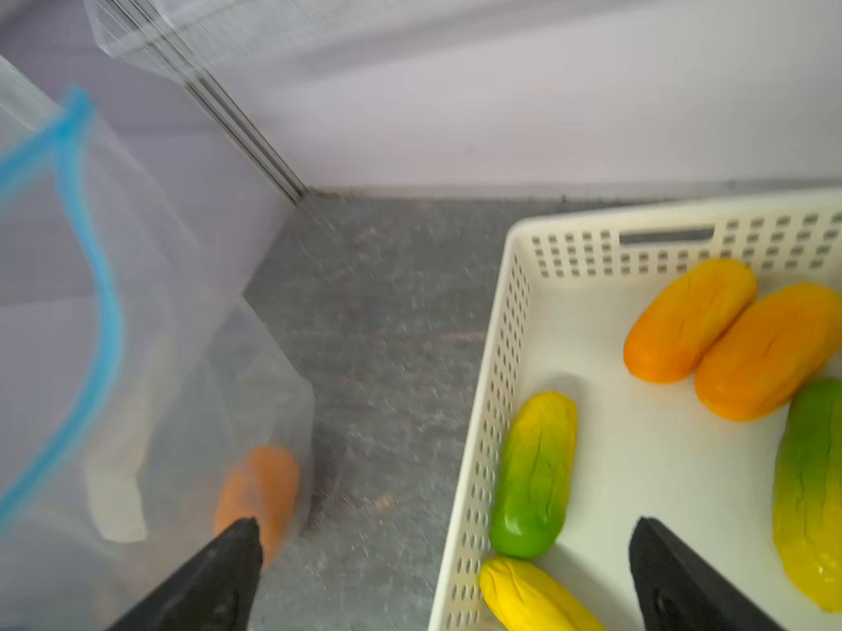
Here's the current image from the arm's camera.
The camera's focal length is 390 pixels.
Seen from the camera, which direction should I sweep my arm to get from the yellow mango located at (555, 629) over to the large orange mango located at (693, 311): right or left? Right.
In image pixels, stepping by dx = x of the yellow mango located at (555, 629) minus x of the large orange mango located at (693, 311) moves you which way, right or left? Left.
Scrolling through this picture from its lower end, which of the large orange mango located at (693, 311) or the yellow mango located at (555, 629) do you come across first? The yellow mango.
